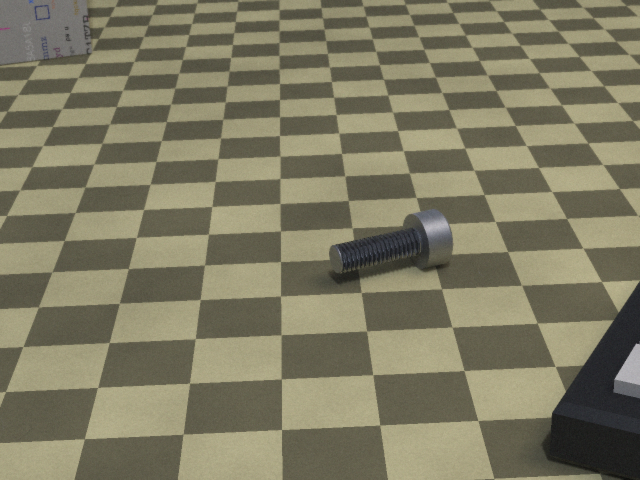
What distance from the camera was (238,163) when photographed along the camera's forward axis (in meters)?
0.409

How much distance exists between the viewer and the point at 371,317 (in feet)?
1.001

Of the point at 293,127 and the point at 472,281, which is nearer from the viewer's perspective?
the point at 472,281

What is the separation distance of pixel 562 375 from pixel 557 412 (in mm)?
37

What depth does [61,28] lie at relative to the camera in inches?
20.93

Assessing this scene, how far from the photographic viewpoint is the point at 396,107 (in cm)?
45.8

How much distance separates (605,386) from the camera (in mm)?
245

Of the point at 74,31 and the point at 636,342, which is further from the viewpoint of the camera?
the point at 74,31

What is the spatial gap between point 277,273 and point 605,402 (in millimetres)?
116

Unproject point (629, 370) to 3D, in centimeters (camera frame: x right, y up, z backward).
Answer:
(6.2, -2.6, -24.5)

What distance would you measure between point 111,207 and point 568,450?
0.185 metres

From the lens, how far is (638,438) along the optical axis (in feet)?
0.765

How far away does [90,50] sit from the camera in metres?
0.540

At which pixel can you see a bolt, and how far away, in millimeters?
(411, 242), 323 millimeters

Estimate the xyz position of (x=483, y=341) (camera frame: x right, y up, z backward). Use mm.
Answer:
(39, -24, -292)

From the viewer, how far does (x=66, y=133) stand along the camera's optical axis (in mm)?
443

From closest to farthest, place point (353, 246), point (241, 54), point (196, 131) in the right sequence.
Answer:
point (353, 246)
point (196, 131)
point (241, 54)

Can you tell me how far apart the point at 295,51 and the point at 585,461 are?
12.83 inches
